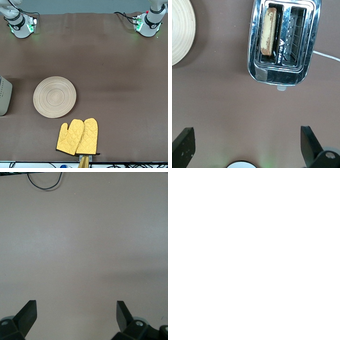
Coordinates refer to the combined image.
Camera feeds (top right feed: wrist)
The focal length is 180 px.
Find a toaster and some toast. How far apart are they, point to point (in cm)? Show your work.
Toaster: at (284, 31), depth ≈ 41.5 cm
Toast: at (269, 31), depth ≈ 37.6 cm
Difference across the image ≈ 3.7 cm
Depth difference = 41.5 - 37.6 = 3.9 cm
Straight-line distance = sqrt(difference across the image^2 + depth difference^2) = sqrt(3.7^2 + 3.9^2) = 5.4 cm
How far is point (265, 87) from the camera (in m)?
0.640
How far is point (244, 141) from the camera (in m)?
0.695
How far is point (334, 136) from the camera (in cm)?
68.2
